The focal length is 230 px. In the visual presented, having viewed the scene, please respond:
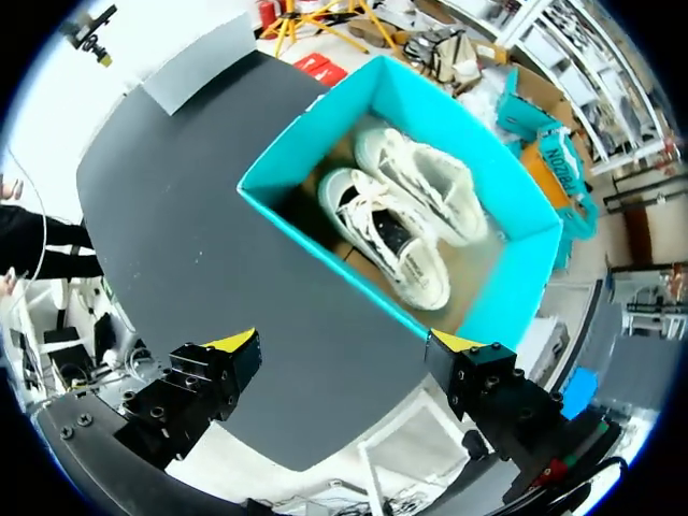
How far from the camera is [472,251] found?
0.379 meters

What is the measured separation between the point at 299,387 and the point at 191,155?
497 mm

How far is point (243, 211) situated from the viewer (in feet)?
1.177

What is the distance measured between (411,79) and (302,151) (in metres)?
0.195

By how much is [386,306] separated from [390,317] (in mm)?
170

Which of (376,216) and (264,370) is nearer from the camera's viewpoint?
(376,216)

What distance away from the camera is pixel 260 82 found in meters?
0.376

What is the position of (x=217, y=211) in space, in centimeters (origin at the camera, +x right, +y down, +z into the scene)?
(-22.8, -8.0, 35.4)

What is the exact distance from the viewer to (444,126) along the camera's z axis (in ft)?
0.940

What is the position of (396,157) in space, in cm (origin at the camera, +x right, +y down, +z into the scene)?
(7.4, -14.5, 30.9)

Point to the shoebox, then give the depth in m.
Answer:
(324,230), 0.363 m

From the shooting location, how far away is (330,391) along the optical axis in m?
0.354

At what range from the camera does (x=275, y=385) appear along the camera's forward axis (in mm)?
345

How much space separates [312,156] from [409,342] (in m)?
0.349

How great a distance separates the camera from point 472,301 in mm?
374

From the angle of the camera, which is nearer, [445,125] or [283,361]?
[445,125]

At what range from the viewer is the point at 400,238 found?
0.932 feet

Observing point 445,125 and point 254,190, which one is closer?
point 254,190
